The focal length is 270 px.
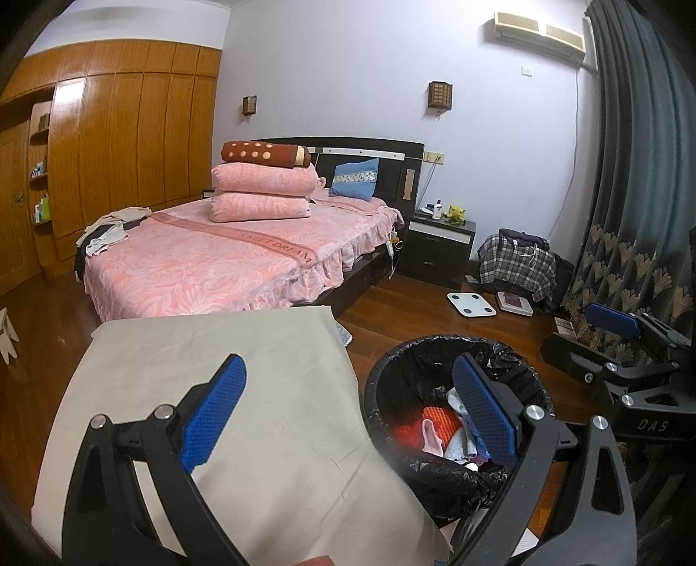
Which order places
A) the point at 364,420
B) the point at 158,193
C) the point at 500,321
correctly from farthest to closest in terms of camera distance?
the point at 158,193 → the point at 500,321 → the point at 364,420

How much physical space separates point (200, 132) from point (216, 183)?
7.800ft

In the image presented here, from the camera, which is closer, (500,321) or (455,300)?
(500,321)

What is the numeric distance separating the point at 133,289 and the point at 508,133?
8.145 feet

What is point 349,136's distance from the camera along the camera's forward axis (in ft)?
7.166

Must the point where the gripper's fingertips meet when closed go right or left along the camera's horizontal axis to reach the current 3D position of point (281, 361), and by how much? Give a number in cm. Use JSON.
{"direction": "left", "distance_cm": 12.1}

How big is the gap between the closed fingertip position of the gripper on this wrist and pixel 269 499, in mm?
254

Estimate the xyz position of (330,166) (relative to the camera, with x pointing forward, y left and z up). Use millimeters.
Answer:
(2308, 179, 1104)

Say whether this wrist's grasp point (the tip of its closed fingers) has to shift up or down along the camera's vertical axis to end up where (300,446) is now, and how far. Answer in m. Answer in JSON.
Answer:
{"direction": "down", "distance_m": 0.178}

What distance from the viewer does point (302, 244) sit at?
1.187 m

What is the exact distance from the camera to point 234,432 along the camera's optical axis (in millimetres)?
308

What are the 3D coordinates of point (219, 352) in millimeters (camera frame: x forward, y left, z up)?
(450, 246, -124)

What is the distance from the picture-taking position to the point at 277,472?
265 mm

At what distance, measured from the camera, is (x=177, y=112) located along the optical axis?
2.278 m

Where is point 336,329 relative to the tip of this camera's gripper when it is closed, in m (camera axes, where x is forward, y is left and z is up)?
(0.447, 0.029, -0.060)

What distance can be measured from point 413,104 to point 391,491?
2421mm

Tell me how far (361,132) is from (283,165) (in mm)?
1124

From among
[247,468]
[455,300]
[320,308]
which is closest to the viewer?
[247,468]

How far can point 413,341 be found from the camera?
0.504 m

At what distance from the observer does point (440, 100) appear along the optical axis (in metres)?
1.667

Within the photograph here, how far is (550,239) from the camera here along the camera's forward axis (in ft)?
5.558

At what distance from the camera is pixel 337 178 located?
2130mm

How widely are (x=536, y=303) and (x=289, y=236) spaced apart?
1.857 m

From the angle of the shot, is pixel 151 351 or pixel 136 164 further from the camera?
pixel 136 164

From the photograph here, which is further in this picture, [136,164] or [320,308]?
[136,164]

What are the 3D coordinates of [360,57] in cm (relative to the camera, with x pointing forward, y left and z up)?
(181.3, -9.5, 212.4)

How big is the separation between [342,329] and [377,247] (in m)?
1.109
